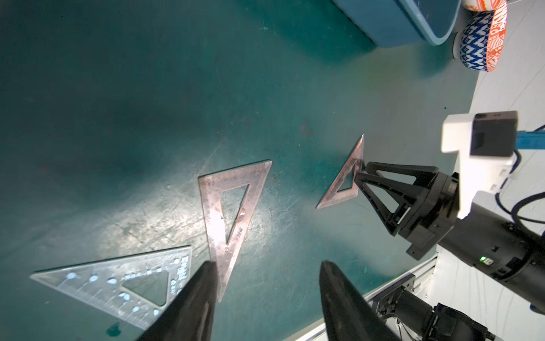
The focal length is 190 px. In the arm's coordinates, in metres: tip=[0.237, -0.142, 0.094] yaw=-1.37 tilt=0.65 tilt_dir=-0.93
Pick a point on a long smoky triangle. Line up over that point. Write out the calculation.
Long smoky triangle: at (214, 213)
Where the gripper would land: (214, 211)
Gap right in the image ≈ 0.000 m
Gap up in the image ≈ -0.002 m
Image right, in the arm's axes = (cos(yaw), sin(yaw)) = (cos(-1.37), sin(-1.37)) = (0.199, -0.980)
Image up, in the arm's axes = (-sin(yaw), cos(yaw)) = (0.980, 0.199)
Move = gap right × image right + gap up × image up = 0.000 × (0.199, -0.980) + (-0.002) × (0.980, 0.199) = (-0.002, 0.000) m
New position = tip + move = (0.237, -0.142) + (-0.002, 0.000) = (0.235, -0.142) m
Length of the move = √((-0.002)² + 0.000²) = 0.002 m
Lined up before moving (within 0.02 m)? 0.002 < 0.02, so yes
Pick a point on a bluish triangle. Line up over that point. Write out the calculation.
Bluish triangle: at (88, 280)
Where the gripper would land: (214, 211)
Gap right in the image ≈ -0.084 m
Gap up in the image ≈ -0.025 m
Image right, in the arm's axes = (cos(yaw), sin(yaw)) = (cos(-1.37), sin(-1.37)) = (0.199, -0.980)
Image up, in the arm's axes = (-sin(yaw), cos(yaw)) = (0.980, 0.199)
Move = gap right × image right + gap up × image up = -0.084 × (0.199, -0.980) + (-0.025) × (0.980, 0.199) = (-0.041, 0.077) m
New position = tip + move = (0.237, -0.142) + (-0.041, 0.077) = (0.196, -0.065) m
Length of the move = √((-0.041)² + 0.077²) = 0.087 m
Lined up before moving (within 0.02 m)? 0.087 ≥ 0.02, so no
